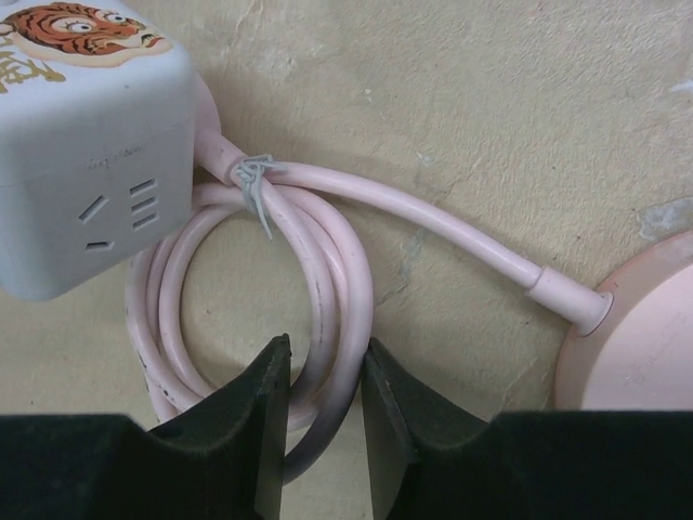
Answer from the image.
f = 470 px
TCP lateral offset to the plug @ (682, 351) (millimetres; use signs: + is left): -85
